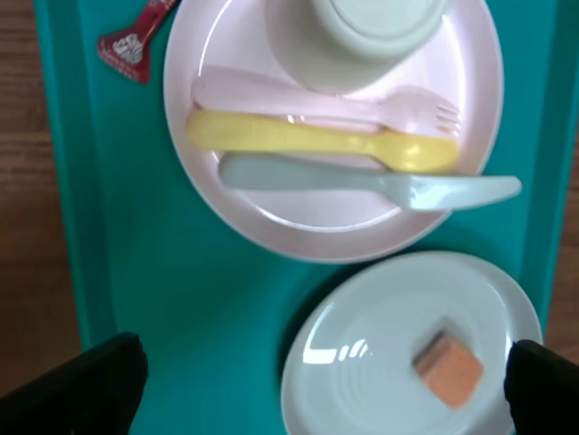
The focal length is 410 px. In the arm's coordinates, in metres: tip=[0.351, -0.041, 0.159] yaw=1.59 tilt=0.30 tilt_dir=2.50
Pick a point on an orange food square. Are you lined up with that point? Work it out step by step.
Orange food square: pixel (449, 367)
Spot straight below the gripper: (278, 212)
Error right in the picture ≈ 0.110 m
Error up in the picture ≈ -0.106 m
Picture right, in the arm's axes = (cos(yaw), sin(yaw)) = (cos(1.59), sin(1.59)) = (-0.019, 1.000)
Picture up, in the arm's axes = (-sin(yaw), cos(yaw)) = (-1.000, -0.019)
Move = error right * picture right + error up * picture up = 0.110 * (-0.019, 1.000) + (-0.106) * (-1.000, -0.019) = (0.104, 0.112) m
New position = tip + move = (0.351, -0.041) + (0.104, 0.112) = (0.455, 0.071) m
Distance to move = sqrt(0.104^2 + 0.112^2) = 0.153 m
Lined up (within 0.02 m)? 0.153 >= 0.02, so no
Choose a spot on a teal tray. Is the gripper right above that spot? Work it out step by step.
Teal tray: pixel (177, 283)
Spot straight below the gripper: (278, 212)
Error right in the picture ≈ -0.061 m
Error up in the picture ≈ -0.045 m
Picture right, in the arm's axes = (cos(yaw), sin(yaw)) = (cos(1.59), sin(1.59)) = (-0.019, 1.000)
Picture up, in the arm's axes = (-sin(yaw), cos(yaw)) = (-1.000, -0.019)
Move = error right * picture right + error up * picture up = -0.061 * (-0.019, 1.000) + (-0.045) * (-1.000, -0.019) = (0.046, -0.060) m
New position = tip + move = (0.351, -0.041) + (0.046, -0.060) = (0.397, -0.101) m
Distance to move = sqrt(0.046^2 + (-0.060)^2) = 0.076 m
Lined up (within 0.02 m)? 0.076 >= 0.02, so no
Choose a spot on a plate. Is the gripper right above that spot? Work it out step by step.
Plate: pixel (355, 391)
Spot straight below the gripper: (278, 212)
Error right in the picture ≈ 0.052 m
Error up in the picture ≈ -0.133 m
Picture right, in the arm's axes = (cos(yaw), sin(yaw)) = (cos(1.59), sin(1.59)) = (-0.019, 1.000)
Picture up, in the arm's axes = (-sin(yaw), cos(yaw)) = (-1.000, -0.019)
Move = error right * picture right + error up * picture up = 0.052 * (-0.019, 1.000) + (-0.133) * (-1.000, -0.019) = (0.132, 0.055) m
New position = tip + move = (0.351, -0.041) + (0.132, 0.055) = (0.483, 0.014) m
Distance to move = sqrt(0.132^2 + 0.055^2) = 0.143 m
Lined up (within 0.02 m)? 0.143 >= 0.02, so no
